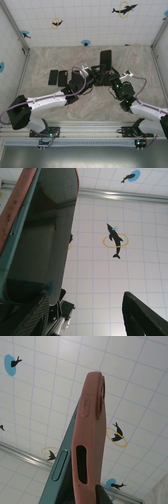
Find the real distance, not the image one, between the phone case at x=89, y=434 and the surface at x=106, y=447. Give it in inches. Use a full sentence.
The distance of the phone case at x=89, y=434 from the surface at x=106, y=447 is about 26.2 inches.
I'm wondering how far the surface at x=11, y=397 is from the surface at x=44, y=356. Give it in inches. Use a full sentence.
Taking depth into account, the surface at x=44, y=356 and the surface at x=11, y=397 are 9.9 inches apart.
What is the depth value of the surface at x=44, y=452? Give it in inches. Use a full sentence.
The surface at x=44, y=452 sits 34.9 inches from the camera.
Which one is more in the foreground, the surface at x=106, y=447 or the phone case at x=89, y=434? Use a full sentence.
The surface at x=106, y=447 and the phone case at x=89, y=434 differ in depth, and the closer of them is the phone case at x=89, y=434.
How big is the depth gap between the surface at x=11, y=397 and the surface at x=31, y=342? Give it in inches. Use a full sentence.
From the viewpoint, the surface at x=11, y=397 is farther than the surface at x=31, y=342 by approximately 6.5 inches.
